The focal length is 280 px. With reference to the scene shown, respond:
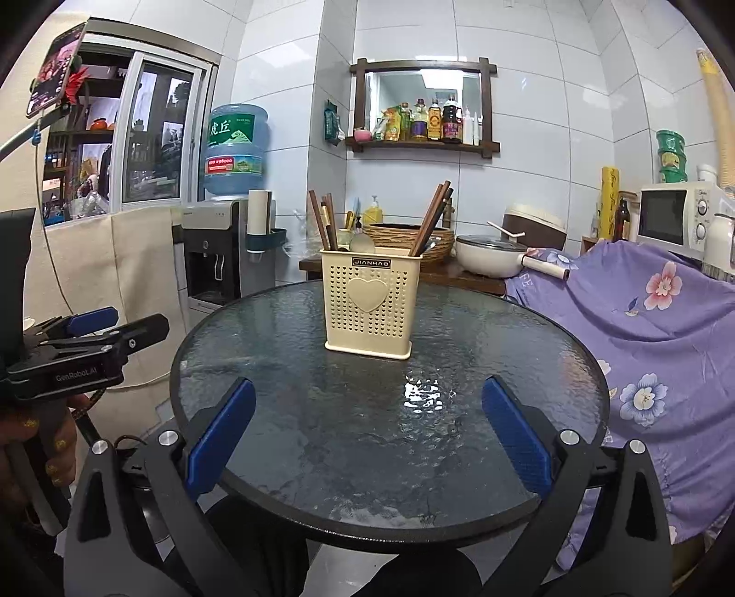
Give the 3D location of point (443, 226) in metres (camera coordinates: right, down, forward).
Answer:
(0.358, -0.334, 1.282)

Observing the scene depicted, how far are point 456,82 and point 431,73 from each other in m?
0.144

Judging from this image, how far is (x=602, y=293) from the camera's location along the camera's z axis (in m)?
0.683

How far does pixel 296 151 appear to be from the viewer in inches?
41.57

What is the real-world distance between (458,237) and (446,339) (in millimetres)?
631

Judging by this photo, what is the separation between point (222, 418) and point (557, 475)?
0.110 metres

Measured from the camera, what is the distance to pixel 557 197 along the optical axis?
1115 millimetres

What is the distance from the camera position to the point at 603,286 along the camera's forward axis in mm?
716

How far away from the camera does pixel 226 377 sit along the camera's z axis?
1.127 feet

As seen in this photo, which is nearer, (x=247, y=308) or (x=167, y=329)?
(x=167, y=329)

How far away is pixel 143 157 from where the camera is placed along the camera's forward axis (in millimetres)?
797

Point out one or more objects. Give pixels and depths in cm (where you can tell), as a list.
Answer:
- purple floral cloth [653, 331]
- metal spoon [362, 243]
- round dark glass table [483, 349]
- basket [404, 239]: 99.7 cm
- cream perforated utensil holder [371, 303]: 40.0 cm

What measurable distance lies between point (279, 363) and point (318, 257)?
789 mm

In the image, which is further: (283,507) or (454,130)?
(454,130)

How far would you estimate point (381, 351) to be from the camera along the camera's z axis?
0.424 meters

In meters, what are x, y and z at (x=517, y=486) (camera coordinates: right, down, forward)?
(0.139, 0.175, 0.190)

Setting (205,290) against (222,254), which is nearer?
(222,254)

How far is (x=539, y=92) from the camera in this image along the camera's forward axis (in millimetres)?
966
